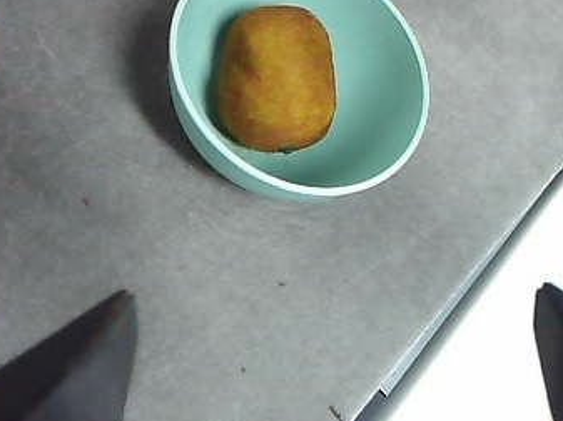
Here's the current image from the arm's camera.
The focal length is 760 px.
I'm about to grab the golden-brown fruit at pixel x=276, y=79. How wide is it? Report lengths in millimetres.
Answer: 52 millimetres.
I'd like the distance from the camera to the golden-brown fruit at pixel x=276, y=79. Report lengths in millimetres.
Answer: 338 millimetres.
